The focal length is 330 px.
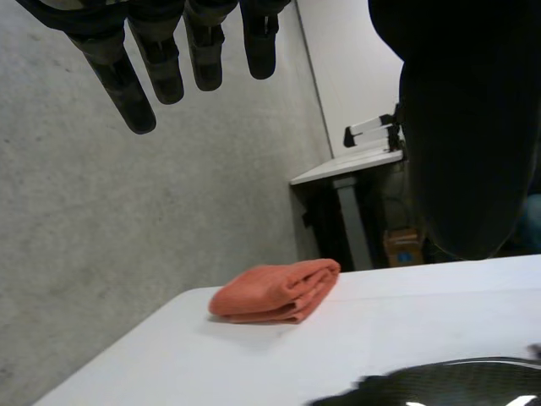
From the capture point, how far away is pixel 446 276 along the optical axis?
601 millimetres

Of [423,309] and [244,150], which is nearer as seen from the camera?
[423,309]

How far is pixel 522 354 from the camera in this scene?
0.374 m

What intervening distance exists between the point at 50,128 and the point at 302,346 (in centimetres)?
63.9

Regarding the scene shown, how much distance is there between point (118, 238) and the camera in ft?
2.519

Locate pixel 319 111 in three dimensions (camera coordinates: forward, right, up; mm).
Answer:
(2640, 380, 754)

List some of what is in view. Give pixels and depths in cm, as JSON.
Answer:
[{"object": "orange towel", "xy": [275, 292], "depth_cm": 57.2}]

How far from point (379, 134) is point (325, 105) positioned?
2.692 feet

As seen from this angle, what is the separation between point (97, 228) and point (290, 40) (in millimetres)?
2021

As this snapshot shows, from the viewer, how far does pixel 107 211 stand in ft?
2.470

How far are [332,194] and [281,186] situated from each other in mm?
393

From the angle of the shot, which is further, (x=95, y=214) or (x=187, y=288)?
(x=187, y=288)

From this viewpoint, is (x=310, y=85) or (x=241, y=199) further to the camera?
(x=310, y=85)

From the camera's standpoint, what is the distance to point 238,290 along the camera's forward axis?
63.1 cm

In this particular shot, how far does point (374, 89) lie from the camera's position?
7.946 ft

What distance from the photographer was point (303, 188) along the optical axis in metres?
1.984

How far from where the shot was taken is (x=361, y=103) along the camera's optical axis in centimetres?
247.8

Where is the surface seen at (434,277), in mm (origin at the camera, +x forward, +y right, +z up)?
(606, 300, -132)
